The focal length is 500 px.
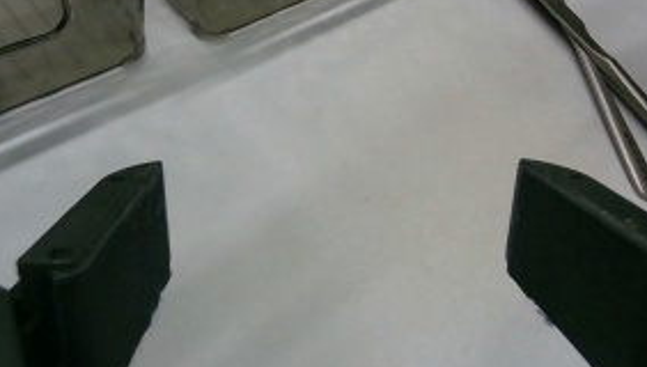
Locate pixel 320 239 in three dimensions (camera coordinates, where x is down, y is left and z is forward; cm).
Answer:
(2.1, 0.2, 19.3)

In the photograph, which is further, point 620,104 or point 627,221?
point 620,104

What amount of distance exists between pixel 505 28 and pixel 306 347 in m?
0.23

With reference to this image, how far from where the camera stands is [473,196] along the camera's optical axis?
22.3cm

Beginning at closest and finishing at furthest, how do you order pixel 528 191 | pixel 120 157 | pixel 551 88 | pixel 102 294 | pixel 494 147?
pixel 102 294 < pixel 528 191 < pixel 120 157 < pixel 494 147 < pixel 551 88

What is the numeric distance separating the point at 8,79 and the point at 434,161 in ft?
0.57

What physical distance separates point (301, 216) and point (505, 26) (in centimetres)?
18.9

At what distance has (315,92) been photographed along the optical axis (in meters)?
0.23

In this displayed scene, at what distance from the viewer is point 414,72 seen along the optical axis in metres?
0.26

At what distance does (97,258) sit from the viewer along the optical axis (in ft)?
0.22

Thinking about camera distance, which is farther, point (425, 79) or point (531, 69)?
point (531, 69)

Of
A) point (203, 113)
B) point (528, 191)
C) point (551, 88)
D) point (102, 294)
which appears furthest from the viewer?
point (551, 88)

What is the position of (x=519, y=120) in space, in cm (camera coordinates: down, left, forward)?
(-3.2, -9.9, 25.6)

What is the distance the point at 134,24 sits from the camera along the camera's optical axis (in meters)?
0.20

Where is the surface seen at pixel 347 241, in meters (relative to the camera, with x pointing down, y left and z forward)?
(0.022, -0.009, 0.195)

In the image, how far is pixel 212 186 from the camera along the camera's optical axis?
19.2 centimetres

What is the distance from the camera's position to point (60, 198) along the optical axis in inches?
6.86

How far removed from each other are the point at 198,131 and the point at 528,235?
0.14 meters

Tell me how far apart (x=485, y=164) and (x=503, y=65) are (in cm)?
7.5

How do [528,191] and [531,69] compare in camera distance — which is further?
[531,69]

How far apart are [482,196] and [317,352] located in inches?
4.09

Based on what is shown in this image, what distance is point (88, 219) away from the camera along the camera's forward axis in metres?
0.07

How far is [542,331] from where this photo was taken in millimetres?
197
